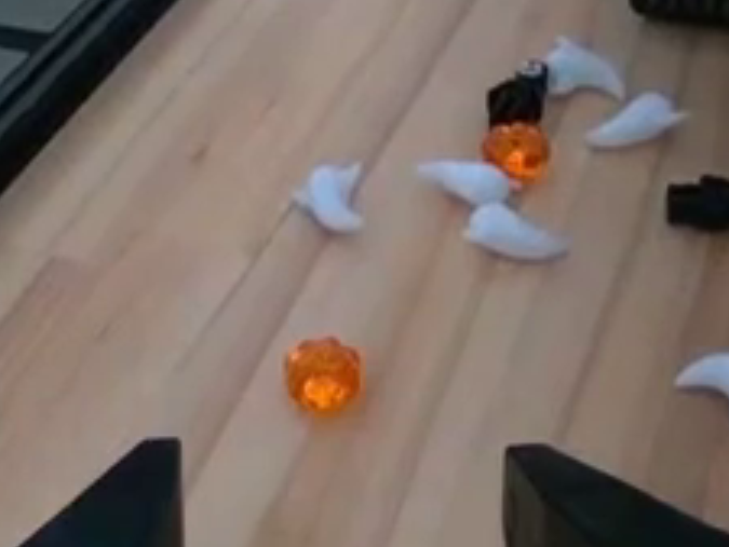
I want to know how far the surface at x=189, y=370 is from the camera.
about 32.0 centimetres
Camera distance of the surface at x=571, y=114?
about 39.1 centimetres
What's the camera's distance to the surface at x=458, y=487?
about 28.2 centimetres
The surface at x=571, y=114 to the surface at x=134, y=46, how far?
about 19.0 centimetres
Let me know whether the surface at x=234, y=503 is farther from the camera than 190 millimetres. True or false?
true
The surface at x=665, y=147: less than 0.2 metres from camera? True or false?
false
